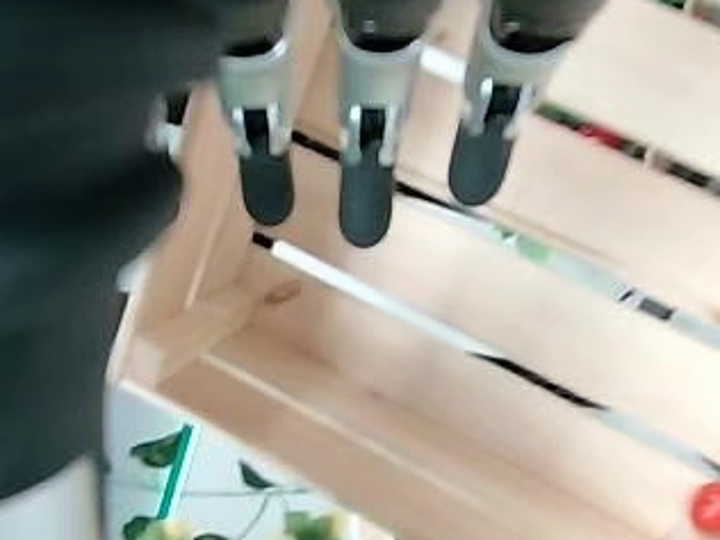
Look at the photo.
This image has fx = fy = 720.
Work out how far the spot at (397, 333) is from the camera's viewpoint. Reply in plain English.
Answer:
The spot at (397, 333) sits 482 mm from the camera.
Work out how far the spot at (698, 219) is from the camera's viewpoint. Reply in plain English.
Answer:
The spot at (698, 219) sits 456 mm from the camera.
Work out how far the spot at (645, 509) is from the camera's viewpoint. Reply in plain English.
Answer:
The spot at (645, 509) sits 472 mm from the camera.
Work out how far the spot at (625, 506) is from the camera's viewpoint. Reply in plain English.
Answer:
The spot at (625, 506) sits 473 mm from the camera.
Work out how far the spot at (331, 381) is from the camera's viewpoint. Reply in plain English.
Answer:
The spot at (331, 381) sits 466 mm from the camera.
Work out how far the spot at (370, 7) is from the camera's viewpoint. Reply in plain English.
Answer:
The spot at (370, 7) sits 128 mm from the camera.
